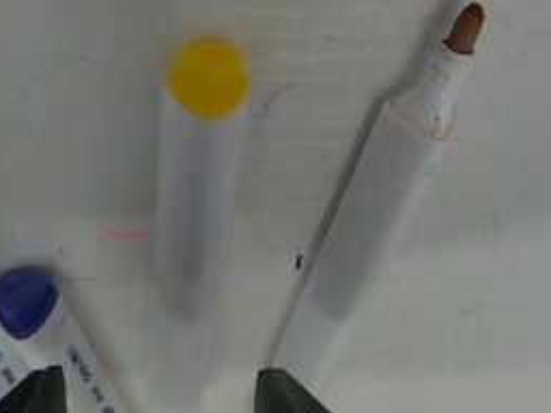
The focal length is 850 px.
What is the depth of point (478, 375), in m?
0.198
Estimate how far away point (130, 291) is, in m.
0.169
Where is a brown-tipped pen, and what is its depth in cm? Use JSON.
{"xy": [465, 29], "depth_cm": 12.6}
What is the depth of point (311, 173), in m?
0.151
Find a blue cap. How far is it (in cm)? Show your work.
Position in the image: (22, 293)
Opposite edges: (7, 273), (42, 325)
Apparent span = sqrt((42 - 7)**2 + (325 - 273)**2) = 63 px
True span ~ 1.2 cm
Depth = focal length * true span / apparent span = 850 * 1.2 / 63 = 16.2 cm
